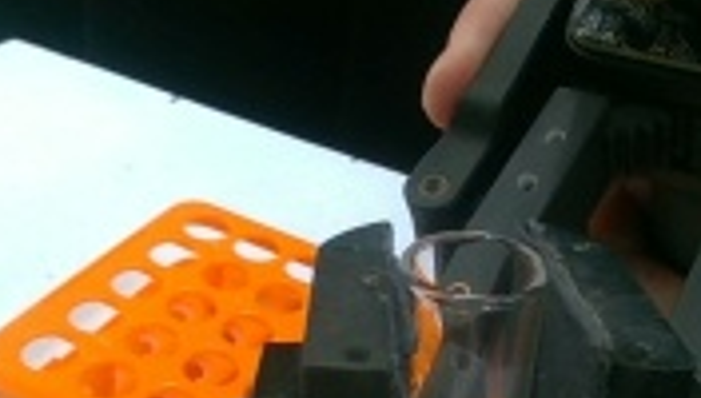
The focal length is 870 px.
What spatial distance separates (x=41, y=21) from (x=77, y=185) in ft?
3.584

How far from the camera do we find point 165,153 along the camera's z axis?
48.1cm

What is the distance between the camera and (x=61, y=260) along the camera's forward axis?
0.387 metres

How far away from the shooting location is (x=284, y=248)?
335 millimetres

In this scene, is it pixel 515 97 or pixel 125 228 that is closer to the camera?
pixel 515 97

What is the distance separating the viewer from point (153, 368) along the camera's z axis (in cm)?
26.8

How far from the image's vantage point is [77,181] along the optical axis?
444 millimetres

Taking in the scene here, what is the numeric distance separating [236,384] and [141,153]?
0.238m

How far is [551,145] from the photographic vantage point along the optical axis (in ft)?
0.459

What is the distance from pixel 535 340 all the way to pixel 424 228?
0.056 metres

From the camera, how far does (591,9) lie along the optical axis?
0.476 ft

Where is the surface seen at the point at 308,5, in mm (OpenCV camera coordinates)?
(-54, -251, 1172)

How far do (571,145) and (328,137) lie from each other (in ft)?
3.588

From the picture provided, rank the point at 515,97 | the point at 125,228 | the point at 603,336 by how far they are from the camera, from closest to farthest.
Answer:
the point at 603,336 < the point at 515,97 < the point at 125,228

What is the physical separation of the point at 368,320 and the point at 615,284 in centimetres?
2.8

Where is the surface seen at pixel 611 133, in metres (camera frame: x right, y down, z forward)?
(0.043, -0.011, 0.144)

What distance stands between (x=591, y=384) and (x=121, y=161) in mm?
418

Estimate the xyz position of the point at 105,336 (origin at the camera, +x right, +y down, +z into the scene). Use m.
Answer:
(-0.079, 0.045, 0.277)

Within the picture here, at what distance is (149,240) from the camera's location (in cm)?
32.6

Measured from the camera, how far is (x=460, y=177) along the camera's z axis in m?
0.141

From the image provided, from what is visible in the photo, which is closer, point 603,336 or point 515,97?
point 603,336

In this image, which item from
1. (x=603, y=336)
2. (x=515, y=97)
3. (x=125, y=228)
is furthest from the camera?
(x=125, y=228)
